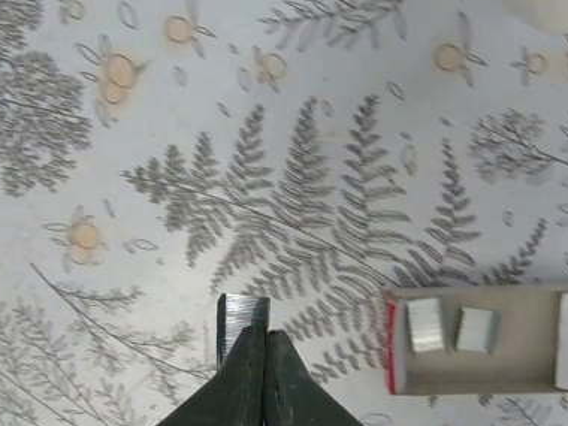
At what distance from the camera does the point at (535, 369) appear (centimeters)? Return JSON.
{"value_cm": 20.9}
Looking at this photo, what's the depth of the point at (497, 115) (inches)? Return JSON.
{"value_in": 7.7}
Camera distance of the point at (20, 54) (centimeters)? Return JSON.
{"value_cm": 20.4}
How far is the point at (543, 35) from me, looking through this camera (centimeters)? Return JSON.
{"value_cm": 19.1}
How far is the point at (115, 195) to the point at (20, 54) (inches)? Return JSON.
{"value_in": 2.3}
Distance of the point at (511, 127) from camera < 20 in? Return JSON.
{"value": true}
